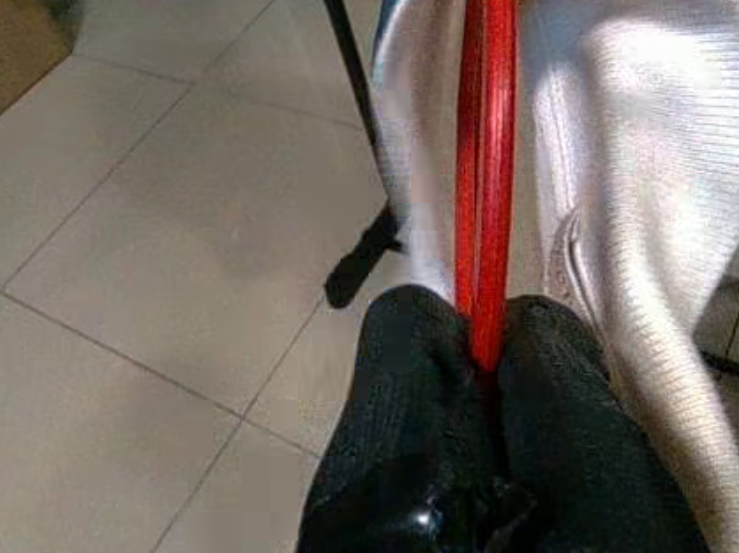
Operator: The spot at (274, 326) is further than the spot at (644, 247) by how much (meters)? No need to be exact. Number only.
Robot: 0.95
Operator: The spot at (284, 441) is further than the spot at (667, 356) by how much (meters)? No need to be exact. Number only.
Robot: 0.86
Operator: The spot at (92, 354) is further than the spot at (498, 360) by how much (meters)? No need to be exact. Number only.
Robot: 1.03
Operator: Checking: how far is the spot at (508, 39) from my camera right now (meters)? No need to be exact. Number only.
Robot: 0.09
